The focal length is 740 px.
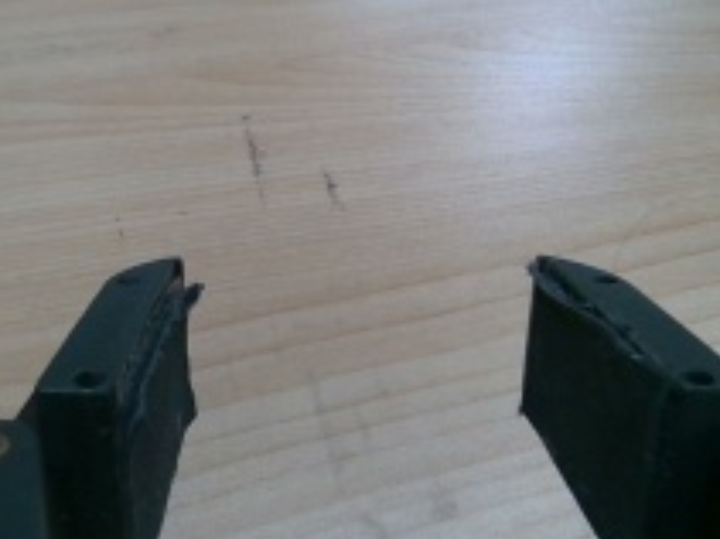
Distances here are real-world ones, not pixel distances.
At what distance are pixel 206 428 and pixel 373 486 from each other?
0.134 feet

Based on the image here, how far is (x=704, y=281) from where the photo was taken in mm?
214

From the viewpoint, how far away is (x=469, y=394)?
184 mm

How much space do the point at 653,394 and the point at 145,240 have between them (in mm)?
158

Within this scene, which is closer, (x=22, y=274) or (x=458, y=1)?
(x=22, y=274)

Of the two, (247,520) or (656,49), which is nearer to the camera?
(247,520)

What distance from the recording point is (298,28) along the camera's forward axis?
278mm

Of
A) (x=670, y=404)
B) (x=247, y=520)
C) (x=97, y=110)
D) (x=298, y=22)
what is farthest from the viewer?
(x=298, y=22)

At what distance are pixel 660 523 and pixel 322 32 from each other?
232 mm

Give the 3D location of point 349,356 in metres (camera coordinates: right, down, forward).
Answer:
(-0.003, 0.022, 0.188)

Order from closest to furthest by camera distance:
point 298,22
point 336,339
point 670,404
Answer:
point 670,404 → point 336,339 → point 298,22

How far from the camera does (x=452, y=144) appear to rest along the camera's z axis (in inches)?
9.55

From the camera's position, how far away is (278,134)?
0.24 m

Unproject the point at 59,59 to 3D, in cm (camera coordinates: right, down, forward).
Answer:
(-10.8, -7.6, 25.7)

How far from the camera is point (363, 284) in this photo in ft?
0.67

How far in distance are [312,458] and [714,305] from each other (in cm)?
11.8

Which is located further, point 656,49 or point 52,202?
point 656,49

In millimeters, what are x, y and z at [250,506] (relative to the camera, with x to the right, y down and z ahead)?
(-24, 52, 161)

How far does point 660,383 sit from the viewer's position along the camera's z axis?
79 millimetres

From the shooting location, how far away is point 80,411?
7.0 centimetres

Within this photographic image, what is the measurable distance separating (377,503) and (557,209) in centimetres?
10.9

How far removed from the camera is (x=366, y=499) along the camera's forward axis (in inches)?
6.47

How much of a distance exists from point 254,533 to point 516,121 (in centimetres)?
16.1
